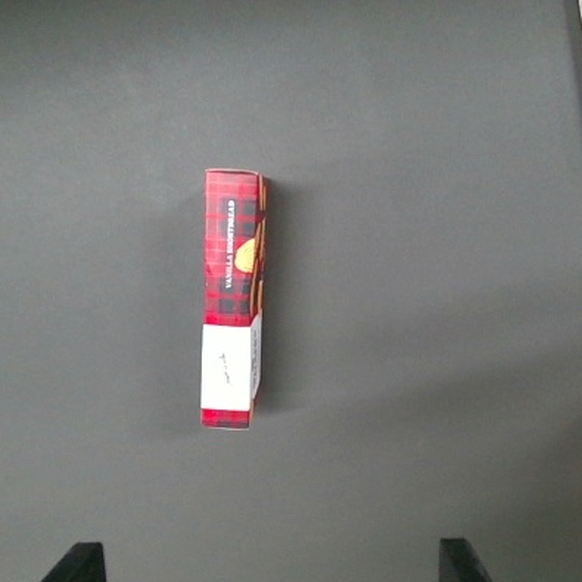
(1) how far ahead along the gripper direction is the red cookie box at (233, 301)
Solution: around 0.309 m
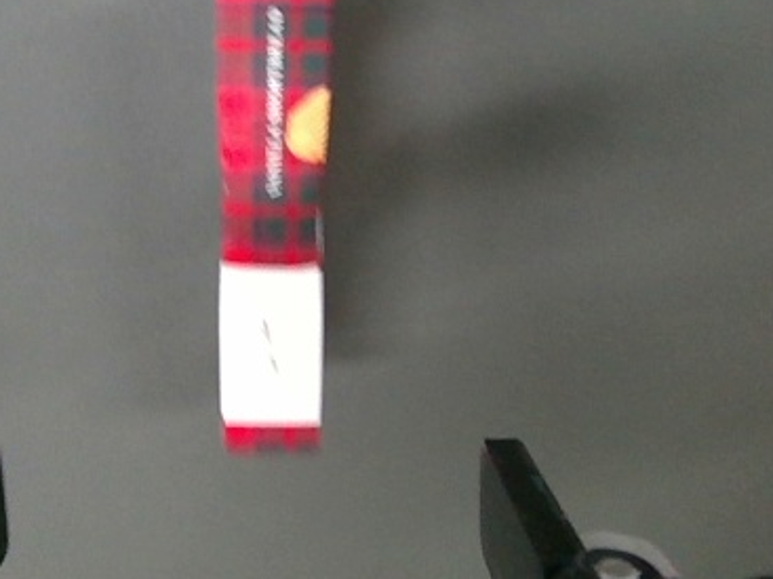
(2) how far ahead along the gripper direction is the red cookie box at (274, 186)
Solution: around 0.146 m
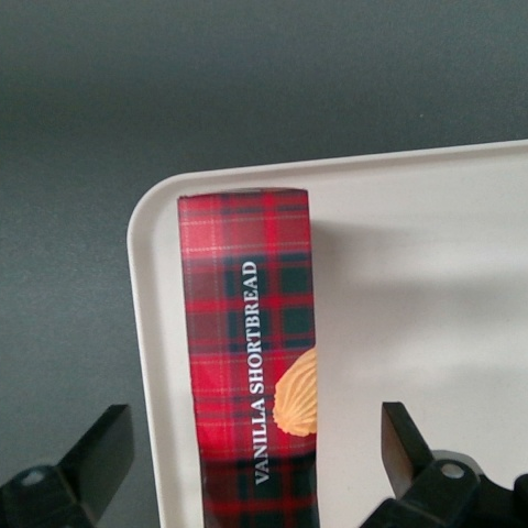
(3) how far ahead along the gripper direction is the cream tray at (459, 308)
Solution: around 0.072 m
